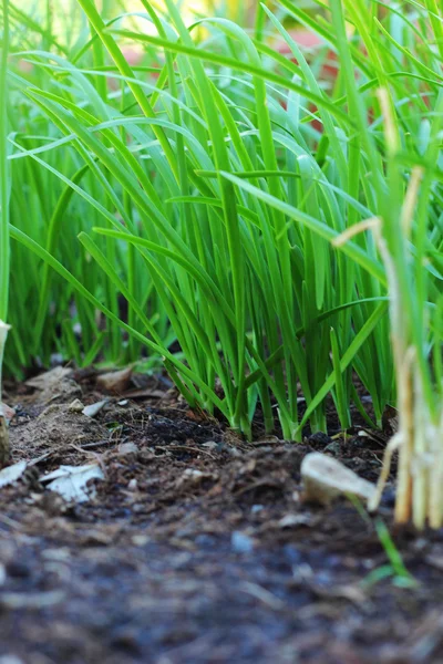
<question>I want to know how far the small white rock fragment near (331, 479) is from the camera. Report lengths in centimetres. Number only.</question>
<answer>59.4</answer>
<question>In this picture, how far from the camera is point (226, 325)? Report lengths in centimetres. Number only.</question>
<answer>78.1</answer>
<question>What's the distance between point (253, 505) and the small white rock fragment near (331, 479)? Report lengths in centimetres. Number only.</question>
<answer>5.5</answer>
<question>If I drew a straight line from point (191, 561) to point (114, 538), how long would it be? Report lengths in centimetres. Number only.</question>
<answer>5.4</answer>
<question>Depth reading at point (191, 561)? Report lengths in centimetres. Number only.</question>
<answer>55.9</answer>
<question>camera to point (114, 538) distance pls
Report lengths in centimetres. Number only.</question>
<answer>59.2</answer>
<question>Report the depth value at point (253, 505). Report lengths in centimetres. Number only.</question>
<answer>62.5</answer>
